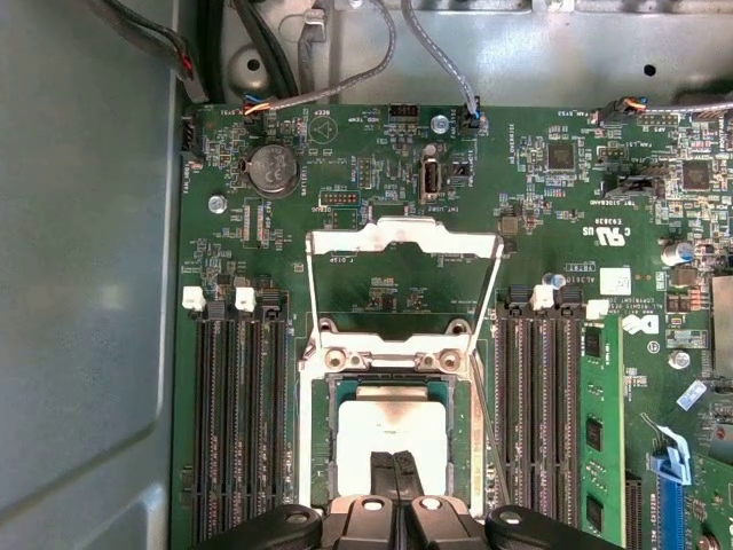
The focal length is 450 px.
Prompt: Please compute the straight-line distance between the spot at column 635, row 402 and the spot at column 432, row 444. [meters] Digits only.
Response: 0.088

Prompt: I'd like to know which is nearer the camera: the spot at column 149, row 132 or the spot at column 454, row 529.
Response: spot at column 454, row 529

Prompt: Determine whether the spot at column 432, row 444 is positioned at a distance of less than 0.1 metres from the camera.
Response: no

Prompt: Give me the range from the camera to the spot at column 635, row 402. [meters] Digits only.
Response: 0.187

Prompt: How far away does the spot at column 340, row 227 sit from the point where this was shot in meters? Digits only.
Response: 0.192

